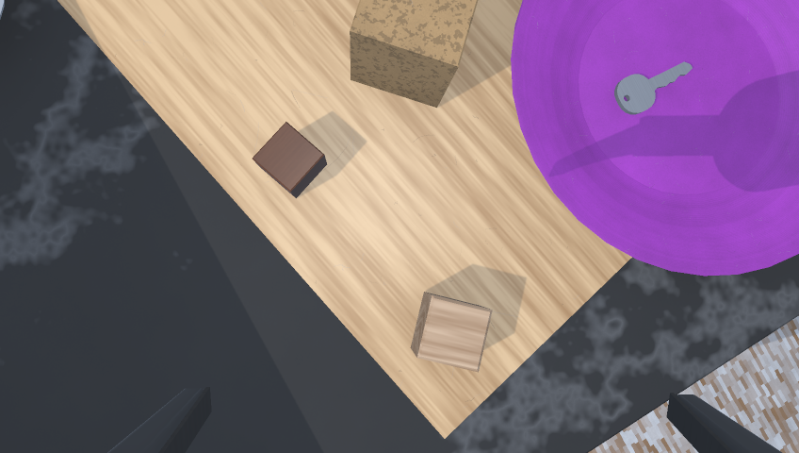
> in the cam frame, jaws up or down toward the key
up
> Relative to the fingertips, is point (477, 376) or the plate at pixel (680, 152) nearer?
point (477, 376)
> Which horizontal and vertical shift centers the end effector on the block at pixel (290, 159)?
6.6cm left, 4.0cm up
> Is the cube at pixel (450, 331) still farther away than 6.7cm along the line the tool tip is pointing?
yes
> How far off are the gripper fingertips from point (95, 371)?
23.9cm
